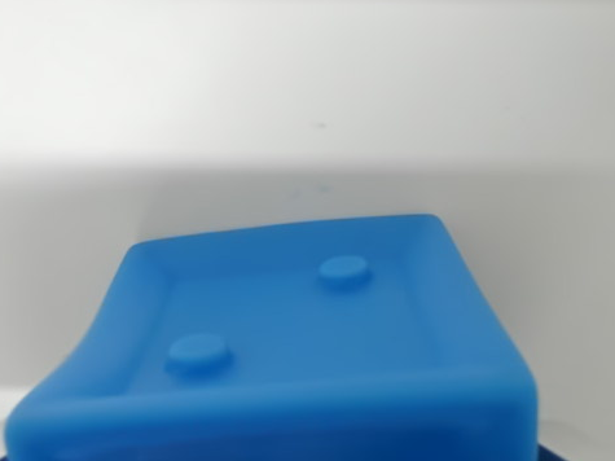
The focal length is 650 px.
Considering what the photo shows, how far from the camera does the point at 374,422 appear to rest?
0.07 meters

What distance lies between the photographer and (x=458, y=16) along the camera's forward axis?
10.4cm

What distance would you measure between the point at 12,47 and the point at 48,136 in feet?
0.05

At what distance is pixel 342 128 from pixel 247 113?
1.6 centimetres

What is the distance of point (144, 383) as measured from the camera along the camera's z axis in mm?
76

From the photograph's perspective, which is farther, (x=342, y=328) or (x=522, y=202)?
(x=522, y=202)

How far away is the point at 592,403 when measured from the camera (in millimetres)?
127

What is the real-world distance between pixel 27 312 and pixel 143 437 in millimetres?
60

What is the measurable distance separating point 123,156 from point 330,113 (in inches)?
1.41

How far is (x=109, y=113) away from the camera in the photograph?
0.356 ft

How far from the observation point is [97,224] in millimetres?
115

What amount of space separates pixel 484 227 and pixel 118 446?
7.2 cm

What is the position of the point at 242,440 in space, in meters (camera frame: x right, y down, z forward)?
(-0.007, 0.022, 0.071)

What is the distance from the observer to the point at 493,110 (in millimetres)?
109

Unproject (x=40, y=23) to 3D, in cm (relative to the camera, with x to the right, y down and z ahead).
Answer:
(-4.3, -3.3, 10.4)

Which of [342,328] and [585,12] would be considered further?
[585,12]

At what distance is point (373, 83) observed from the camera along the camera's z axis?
0.11 m

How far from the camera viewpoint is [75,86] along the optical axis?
0.352 feet

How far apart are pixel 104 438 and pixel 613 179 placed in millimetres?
90

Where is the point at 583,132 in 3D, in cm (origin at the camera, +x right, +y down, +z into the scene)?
(4.6, -1.6, 11.0)

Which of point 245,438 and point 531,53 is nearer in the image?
point 245,438
